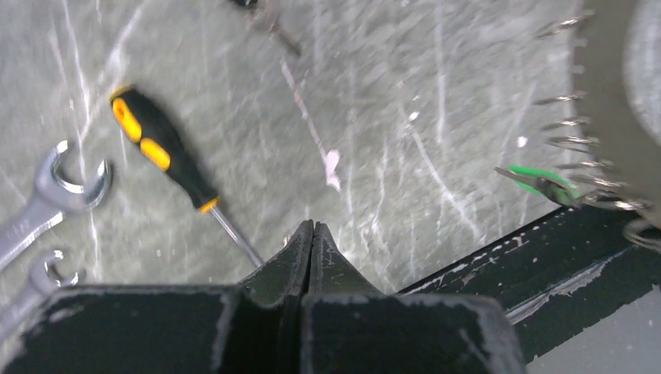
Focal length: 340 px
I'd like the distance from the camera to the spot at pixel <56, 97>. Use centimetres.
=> 24.2 cm
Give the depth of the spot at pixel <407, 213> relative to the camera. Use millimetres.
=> 290 mm
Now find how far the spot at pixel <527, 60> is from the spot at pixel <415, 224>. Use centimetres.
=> 18.1 cm
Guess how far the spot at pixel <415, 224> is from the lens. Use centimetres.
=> 29.2 cm
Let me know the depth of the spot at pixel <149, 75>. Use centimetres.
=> 25.2 cm
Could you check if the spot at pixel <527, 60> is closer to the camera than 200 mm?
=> No
